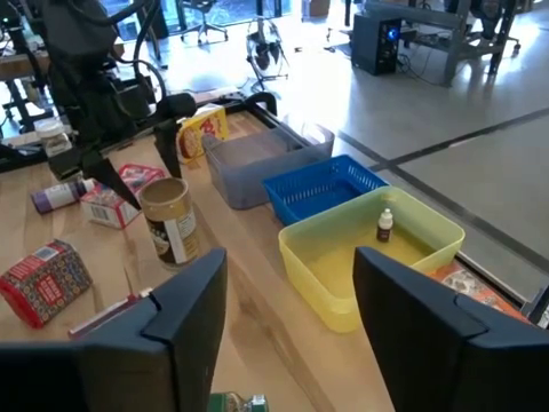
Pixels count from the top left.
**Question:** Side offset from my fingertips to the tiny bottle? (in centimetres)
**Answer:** Right: 14.9 cm.

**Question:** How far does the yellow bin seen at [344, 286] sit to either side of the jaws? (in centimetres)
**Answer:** Right: 8.7 cm.

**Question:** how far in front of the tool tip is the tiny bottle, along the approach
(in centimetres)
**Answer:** Approximately 34.9 cm.

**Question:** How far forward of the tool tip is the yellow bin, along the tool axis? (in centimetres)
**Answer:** Approximately 28.9 cm.

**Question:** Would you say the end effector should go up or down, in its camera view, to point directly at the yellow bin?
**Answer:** Down.

